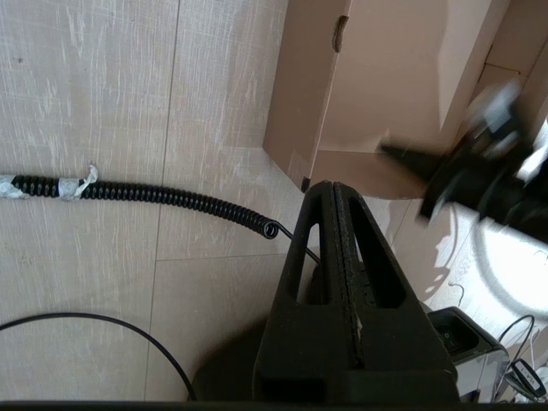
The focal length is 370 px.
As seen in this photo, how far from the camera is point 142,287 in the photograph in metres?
0.527

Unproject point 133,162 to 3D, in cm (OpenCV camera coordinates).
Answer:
(-16.0, -4.9, 43.8)

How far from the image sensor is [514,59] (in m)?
0.485

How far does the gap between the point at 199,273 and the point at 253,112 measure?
0.246 m

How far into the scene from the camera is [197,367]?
646 millimetres

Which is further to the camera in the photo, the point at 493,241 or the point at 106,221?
the point at 493,241

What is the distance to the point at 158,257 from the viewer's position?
1.678ft

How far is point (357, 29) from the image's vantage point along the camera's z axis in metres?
0.440

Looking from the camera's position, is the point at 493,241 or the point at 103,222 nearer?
the point at 103,222

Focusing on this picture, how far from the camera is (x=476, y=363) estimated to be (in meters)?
0.443

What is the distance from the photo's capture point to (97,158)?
42.2 cm

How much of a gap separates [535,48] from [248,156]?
0.399m

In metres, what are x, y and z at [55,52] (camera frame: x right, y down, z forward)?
(-0.204, -0.143, 0.361)

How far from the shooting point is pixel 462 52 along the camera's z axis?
0.508m

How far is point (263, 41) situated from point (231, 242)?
270mm

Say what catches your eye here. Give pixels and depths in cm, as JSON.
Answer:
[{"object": "box", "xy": [306, 85], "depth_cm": 36.9}]

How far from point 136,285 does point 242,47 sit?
13.41 inches

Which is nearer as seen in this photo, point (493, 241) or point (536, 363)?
point (493, 241)
